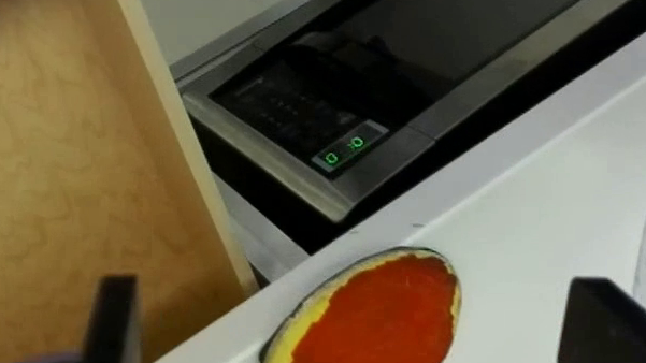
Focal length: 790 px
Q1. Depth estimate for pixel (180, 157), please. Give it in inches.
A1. The depth is 19.6 in.

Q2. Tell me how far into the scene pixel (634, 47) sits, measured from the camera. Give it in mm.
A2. Close to 632 mm.

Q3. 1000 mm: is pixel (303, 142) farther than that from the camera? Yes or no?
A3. No.

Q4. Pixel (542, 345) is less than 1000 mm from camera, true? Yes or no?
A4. Yes.

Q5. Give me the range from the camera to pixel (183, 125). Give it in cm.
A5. Pixel (183, 125) sits about 47.6 cm away.

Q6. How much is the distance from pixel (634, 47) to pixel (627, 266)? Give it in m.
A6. Around 0.188 m, point to point.

